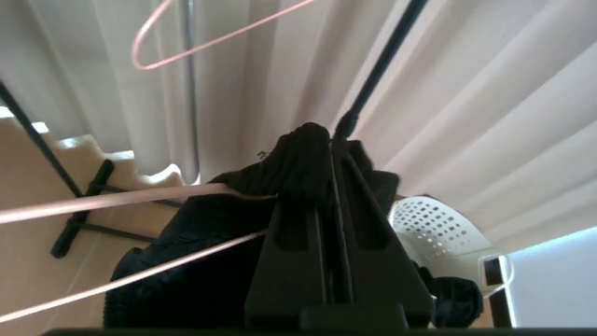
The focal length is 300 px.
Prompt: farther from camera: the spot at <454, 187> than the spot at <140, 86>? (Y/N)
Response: Y

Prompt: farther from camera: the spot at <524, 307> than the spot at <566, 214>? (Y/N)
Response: Y

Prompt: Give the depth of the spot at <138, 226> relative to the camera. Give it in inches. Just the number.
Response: 45.6

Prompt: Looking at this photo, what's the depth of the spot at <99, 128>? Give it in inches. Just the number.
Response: 43.6

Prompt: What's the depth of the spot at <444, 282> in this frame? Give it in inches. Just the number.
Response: 40.6

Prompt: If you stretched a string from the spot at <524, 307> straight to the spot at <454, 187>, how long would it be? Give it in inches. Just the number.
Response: 25.7

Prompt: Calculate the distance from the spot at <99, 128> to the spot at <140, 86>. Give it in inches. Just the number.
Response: 14.7

